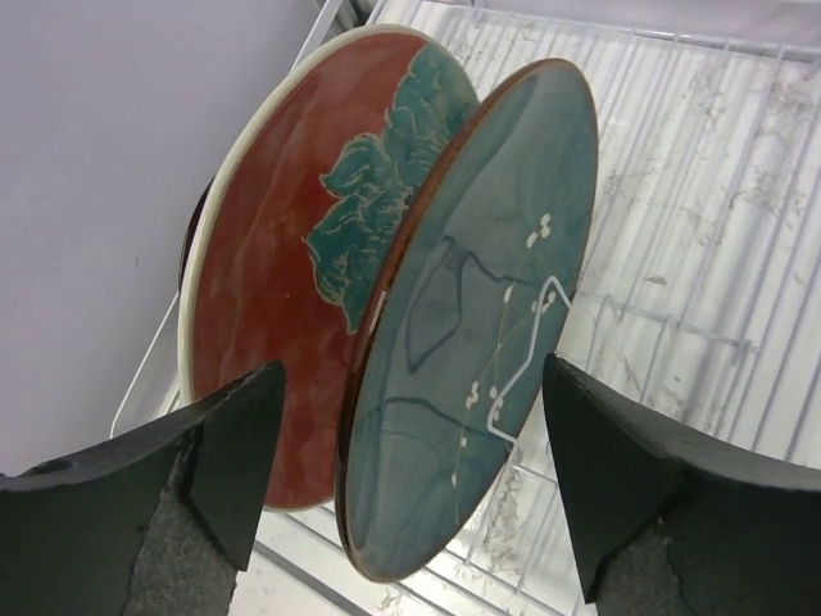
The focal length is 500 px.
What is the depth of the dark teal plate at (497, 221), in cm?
16.9
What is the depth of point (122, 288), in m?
0.377
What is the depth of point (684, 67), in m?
0.346
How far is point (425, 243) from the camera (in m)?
0.138
